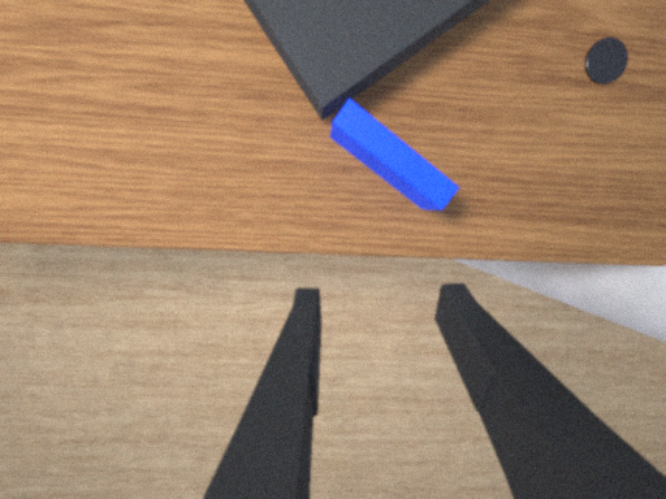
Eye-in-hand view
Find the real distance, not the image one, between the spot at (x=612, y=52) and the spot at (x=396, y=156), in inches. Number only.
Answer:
6
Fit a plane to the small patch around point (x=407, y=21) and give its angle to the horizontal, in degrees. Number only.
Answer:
0
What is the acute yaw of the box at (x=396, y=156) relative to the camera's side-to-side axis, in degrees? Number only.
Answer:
36
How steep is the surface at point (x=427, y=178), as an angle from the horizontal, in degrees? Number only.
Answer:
0
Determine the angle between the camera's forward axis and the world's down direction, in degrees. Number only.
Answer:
9
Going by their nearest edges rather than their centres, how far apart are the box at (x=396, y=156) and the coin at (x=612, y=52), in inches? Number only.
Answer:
5
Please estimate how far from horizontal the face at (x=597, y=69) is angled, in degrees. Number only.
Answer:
1
